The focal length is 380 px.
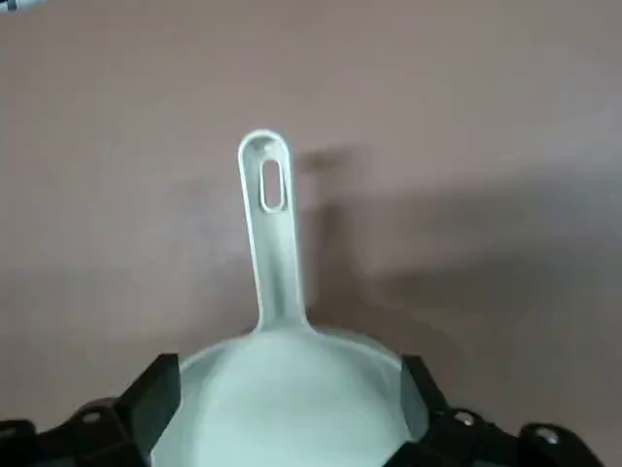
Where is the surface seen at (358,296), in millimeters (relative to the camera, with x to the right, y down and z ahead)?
(36, 46, 303)

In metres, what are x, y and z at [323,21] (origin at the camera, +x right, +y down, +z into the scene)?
(0.008, -0.172, 0.297)

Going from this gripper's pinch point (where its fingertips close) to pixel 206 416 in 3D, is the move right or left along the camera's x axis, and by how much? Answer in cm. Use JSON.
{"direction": "left", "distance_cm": 6.6}

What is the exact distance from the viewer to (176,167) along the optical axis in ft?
1.028

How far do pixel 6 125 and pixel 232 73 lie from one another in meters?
0.207

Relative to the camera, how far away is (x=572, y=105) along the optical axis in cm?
28.1

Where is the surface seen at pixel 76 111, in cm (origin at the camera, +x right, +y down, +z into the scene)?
(-20.2, -10.9, 32.0)

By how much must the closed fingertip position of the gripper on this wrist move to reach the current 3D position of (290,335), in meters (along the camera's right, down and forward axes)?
(-0.007, 0.013, 0.095)

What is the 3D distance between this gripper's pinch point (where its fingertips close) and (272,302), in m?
0.097

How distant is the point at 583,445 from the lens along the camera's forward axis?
0.285 ft

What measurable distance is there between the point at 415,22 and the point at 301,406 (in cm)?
29.9

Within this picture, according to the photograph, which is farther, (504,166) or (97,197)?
(97,197)

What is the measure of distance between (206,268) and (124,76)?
0.176 meters

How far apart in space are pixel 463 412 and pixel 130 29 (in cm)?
36.3

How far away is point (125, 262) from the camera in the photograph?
32.1cm

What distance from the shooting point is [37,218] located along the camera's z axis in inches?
12.86

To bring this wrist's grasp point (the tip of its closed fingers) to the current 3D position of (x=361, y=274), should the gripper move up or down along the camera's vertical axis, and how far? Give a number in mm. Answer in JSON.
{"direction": "up", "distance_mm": 22}

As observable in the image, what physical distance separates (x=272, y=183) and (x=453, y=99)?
155mm

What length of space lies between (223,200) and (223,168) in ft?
0.086

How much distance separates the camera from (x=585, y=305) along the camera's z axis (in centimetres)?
28.6

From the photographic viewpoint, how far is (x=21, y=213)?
32.8 cm

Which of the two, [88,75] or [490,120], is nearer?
[490,120]

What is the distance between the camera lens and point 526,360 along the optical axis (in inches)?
11.50

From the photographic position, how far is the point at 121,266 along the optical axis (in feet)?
1.054
